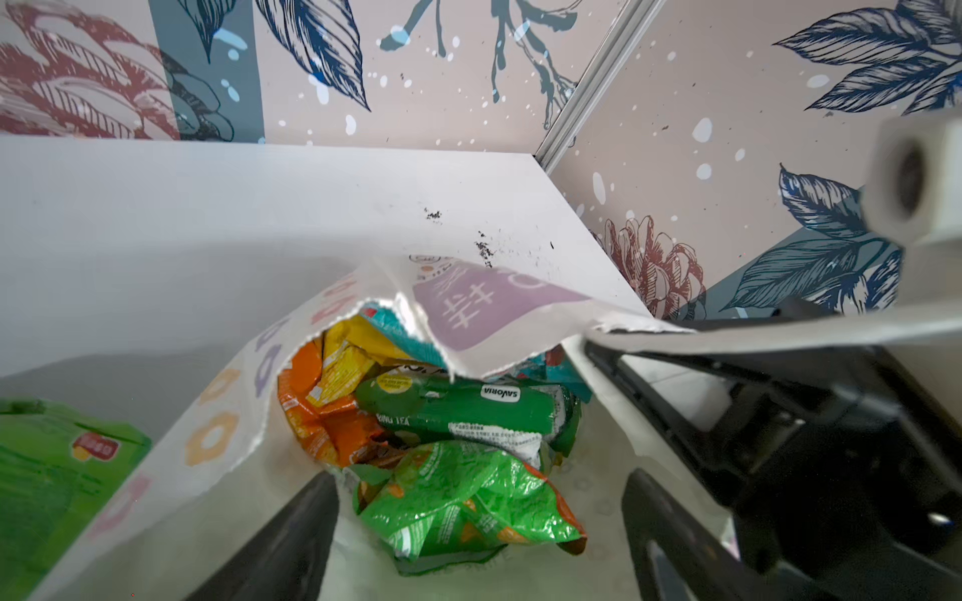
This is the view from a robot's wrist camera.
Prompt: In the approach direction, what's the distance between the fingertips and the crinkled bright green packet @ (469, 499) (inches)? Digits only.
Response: 2.3

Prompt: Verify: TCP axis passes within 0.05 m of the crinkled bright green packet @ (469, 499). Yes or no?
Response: no

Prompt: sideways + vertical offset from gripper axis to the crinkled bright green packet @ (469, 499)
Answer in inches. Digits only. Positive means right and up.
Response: [-0.2, -3.7]

